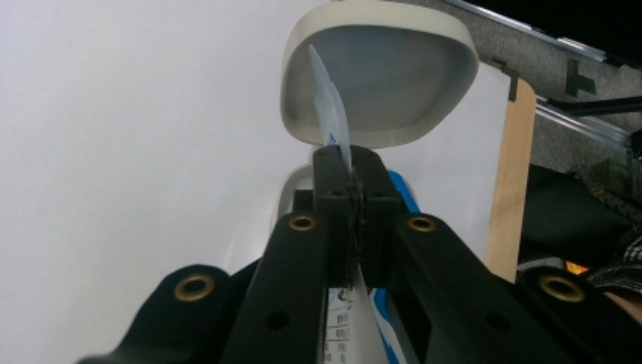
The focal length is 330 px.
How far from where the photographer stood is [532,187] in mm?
352

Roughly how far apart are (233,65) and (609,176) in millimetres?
1365

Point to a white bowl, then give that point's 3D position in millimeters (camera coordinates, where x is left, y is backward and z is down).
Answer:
(379,78), at (-24, -135, -43)

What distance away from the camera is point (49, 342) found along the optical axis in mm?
208

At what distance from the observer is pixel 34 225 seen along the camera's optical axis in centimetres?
22.9

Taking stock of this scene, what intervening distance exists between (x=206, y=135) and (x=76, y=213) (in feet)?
0.358

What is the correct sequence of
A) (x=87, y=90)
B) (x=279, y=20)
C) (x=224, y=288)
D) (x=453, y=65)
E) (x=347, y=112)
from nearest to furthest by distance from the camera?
(x=224, y=288)
(x=453, y=65)
(x=347, y=112)
(x=87, y=90)
(x=279, y=20)

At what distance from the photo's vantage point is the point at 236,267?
242 millimetres

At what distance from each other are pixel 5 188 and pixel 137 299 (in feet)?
0.414

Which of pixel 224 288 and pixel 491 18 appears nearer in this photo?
pixel 224 288

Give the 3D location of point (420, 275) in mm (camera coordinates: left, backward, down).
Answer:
(-19, -64, 18)

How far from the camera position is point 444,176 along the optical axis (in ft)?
0.994

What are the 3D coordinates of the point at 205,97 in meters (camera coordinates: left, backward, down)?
(0.102, -0.287, -0.074)

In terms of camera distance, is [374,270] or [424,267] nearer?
[424,267]

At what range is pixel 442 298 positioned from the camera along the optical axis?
56mm

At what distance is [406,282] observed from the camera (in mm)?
74

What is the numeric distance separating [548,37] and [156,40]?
5.020 feet

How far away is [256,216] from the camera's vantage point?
0.258m
